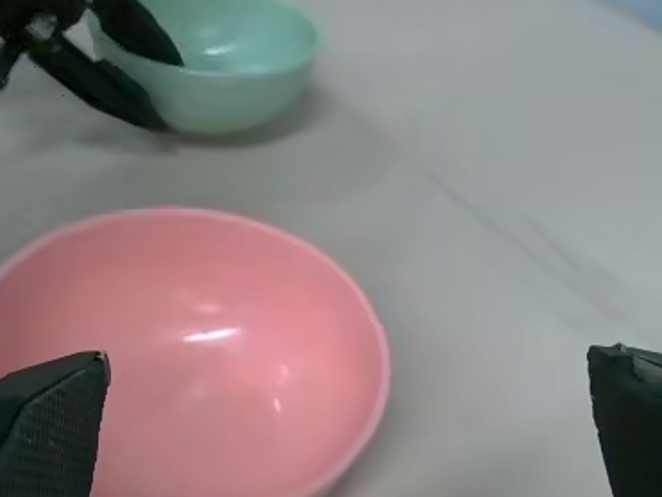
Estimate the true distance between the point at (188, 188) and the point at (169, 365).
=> ~0.122 m
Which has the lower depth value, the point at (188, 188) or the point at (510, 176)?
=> the point at (188, 188)
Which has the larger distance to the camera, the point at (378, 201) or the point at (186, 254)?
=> the point at (378, 201)
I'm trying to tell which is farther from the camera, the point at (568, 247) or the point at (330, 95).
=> the point at (330, 95)
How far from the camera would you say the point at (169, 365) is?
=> ~0.266 m
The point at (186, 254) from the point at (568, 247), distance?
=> ~0.218 m
